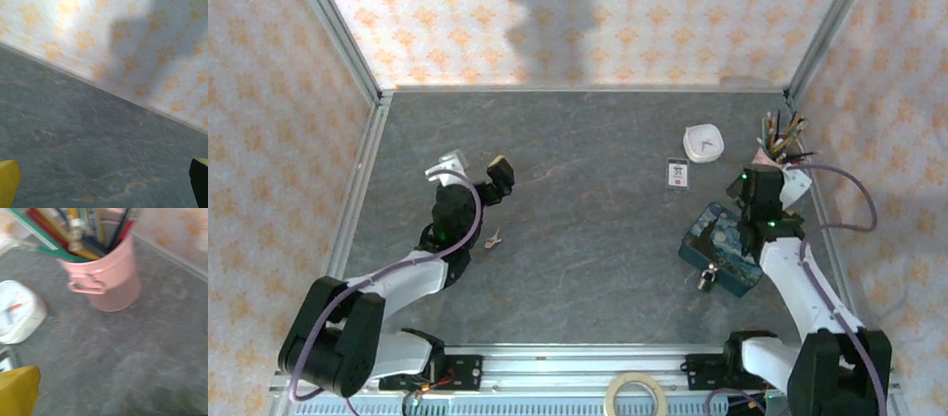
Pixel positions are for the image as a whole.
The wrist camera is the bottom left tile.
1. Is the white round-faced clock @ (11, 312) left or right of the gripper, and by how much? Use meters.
left 0.18 meters
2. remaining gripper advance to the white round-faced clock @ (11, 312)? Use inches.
7 inches
